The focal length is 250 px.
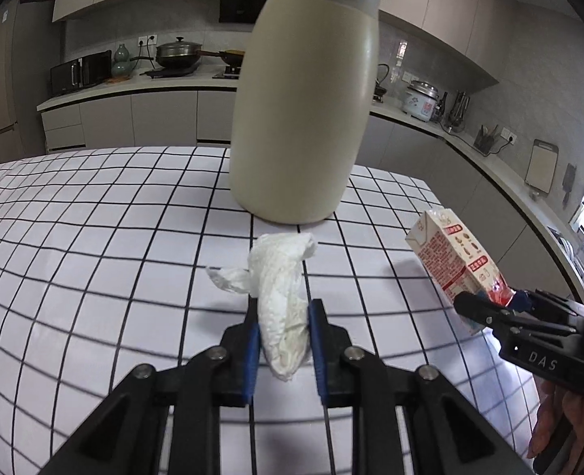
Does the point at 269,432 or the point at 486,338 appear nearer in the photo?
the point at 269,432

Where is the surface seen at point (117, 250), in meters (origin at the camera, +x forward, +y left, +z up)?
(0.180, 0.155, -0.011)

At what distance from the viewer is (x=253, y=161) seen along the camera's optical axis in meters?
0.22

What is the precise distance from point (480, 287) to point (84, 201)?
40.2 centimetres

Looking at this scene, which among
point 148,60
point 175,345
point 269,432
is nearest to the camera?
point 269,432

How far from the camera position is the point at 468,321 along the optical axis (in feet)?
0.52

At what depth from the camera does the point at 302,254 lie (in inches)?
4.37

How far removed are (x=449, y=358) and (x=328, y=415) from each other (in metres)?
0.12

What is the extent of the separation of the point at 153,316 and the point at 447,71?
2514mm

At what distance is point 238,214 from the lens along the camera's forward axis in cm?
24.3

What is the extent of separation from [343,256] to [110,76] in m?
2.06

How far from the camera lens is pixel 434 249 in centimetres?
19.1

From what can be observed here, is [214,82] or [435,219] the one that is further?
[214,82]

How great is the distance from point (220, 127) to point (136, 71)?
0.96 meters

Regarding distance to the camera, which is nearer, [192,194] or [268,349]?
[268,349]

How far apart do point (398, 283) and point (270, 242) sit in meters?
0.15

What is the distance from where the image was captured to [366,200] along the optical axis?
1.025 feet

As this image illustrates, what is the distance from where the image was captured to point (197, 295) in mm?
170

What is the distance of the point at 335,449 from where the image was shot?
0.11 m

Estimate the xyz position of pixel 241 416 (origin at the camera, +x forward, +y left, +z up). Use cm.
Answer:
(11.5, 2.9, -10.5)

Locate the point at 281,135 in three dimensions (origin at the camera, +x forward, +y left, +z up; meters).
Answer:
(0.198, 0.009, 0.087)

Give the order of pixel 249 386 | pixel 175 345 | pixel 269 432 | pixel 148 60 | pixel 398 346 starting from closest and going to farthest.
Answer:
pixel 249 386 → pixel 269 432 → pixel 175 345 → pixel 398 346 → pixel 148 60

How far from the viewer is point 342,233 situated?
254 mm
